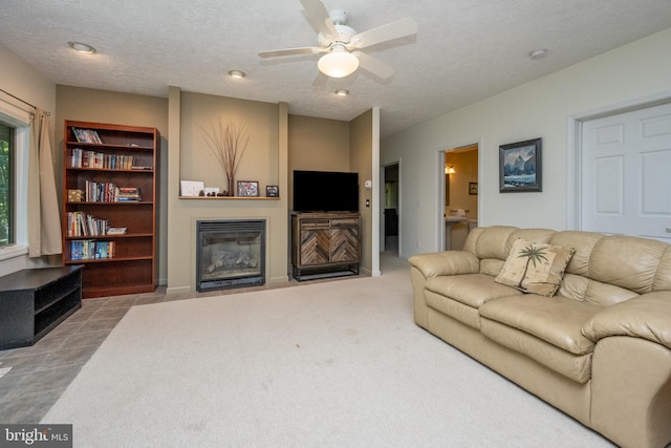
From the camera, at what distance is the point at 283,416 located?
1588mm

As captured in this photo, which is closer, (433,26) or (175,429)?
(175,429)

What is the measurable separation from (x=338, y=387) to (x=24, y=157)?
13.4ft

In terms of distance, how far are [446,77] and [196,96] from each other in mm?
3298

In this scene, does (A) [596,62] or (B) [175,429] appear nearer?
(B) [175,429]

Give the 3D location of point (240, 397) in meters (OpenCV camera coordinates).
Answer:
(-0.56, 1.02, 1.75)

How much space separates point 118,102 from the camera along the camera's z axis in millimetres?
4016

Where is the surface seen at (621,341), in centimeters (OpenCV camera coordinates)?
(126, 52, 130)

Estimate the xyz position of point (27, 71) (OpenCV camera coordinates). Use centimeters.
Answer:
(-333, -164, 319)

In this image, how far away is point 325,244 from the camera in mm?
4645

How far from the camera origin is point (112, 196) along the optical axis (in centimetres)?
381

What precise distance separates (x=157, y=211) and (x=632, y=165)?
5.58 metres

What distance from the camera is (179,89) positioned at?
3.89 meters

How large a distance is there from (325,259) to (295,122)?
7.77ft

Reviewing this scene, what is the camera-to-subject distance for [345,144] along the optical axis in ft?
17.6

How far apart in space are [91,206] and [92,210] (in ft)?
0.18

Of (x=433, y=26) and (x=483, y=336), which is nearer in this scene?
(x=483, y=336)

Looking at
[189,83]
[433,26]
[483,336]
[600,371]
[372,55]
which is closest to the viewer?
[600,371]

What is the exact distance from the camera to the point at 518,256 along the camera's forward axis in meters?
2.38

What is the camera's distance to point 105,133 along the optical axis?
3.90 metres

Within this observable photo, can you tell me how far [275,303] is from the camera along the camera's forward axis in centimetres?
344

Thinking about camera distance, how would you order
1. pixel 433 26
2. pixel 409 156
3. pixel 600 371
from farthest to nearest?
pixel 409 156 → pixel 433 26 → pixel 600 371

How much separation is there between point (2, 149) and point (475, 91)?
5548 mm
